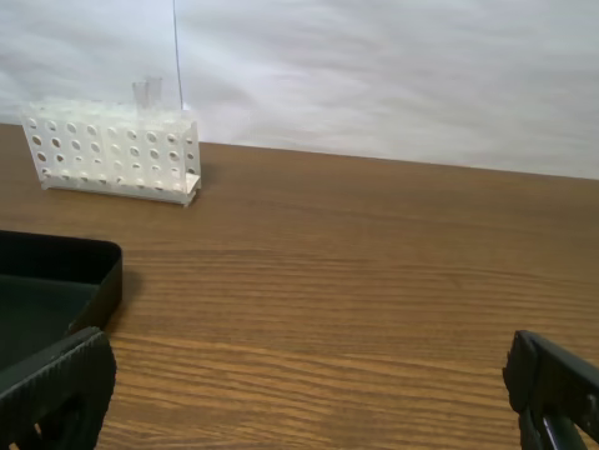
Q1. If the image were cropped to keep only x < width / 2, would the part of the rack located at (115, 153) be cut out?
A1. no

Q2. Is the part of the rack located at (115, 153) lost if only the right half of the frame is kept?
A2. yes

